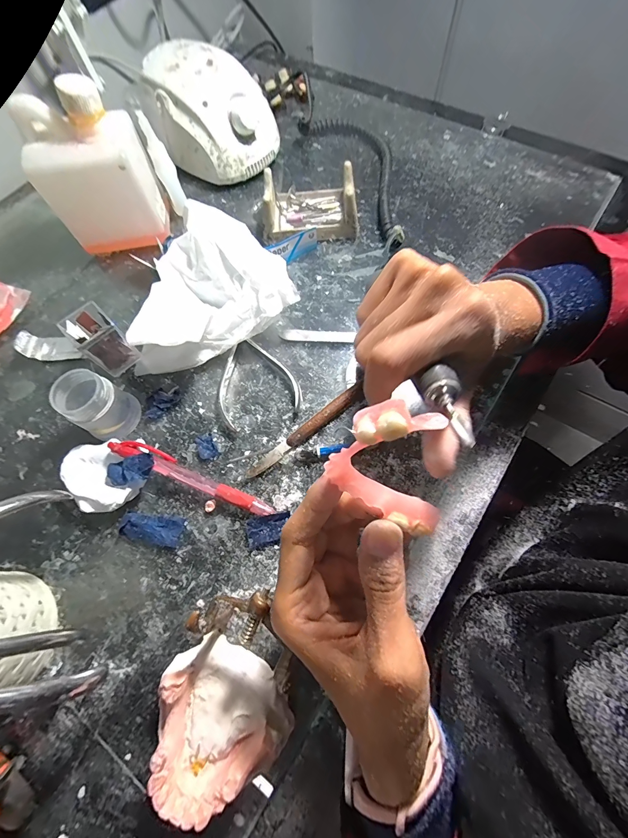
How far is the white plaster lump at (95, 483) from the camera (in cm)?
25.7
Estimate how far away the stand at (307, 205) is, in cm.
34.6
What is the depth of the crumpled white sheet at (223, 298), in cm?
29.4
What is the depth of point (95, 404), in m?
0.244
